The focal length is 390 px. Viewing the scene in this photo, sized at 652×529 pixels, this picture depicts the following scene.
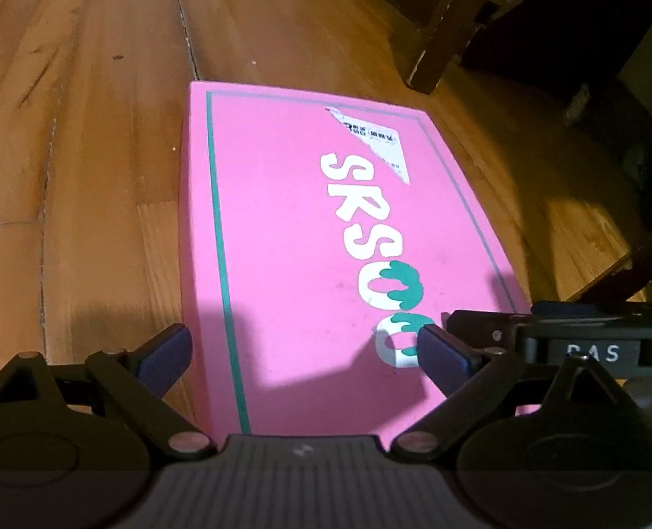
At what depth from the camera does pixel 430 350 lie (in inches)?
5.40

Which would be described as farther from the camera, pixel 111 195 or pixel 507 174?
pixel 507 174

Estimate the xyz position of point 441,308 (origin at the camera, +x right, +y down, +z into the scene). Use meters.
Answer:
(0.063, 0.024, 0.208)

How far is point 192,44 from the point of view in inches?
14.57

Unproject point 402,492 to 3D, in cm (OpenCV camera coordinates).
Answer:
(1.2, 3.5, 5.2)

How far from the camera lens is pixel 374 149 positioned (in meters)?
0.27

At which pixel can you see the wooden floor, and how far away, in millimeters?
(36, 125), 245 millimeters

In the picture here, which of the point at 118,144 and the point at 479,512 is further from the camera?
the point at 118,144

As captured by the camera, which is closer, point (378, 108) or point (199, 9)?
point (378, 108)

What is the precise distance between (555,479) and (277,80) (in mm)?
406

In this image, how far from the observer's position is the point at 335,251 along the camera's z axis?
0.21m

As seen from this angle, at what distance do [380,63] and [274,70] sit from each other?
0.17 m

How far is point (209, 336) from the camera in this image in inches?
6.42

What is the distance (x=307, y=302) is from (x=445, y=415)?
0.389 feet

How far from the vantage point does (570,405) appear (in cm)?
6.7

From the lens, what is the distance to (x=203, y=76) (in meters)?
0.34

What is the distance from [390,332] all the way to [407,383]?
27mm

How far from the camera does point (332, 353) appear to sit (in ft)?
0.57
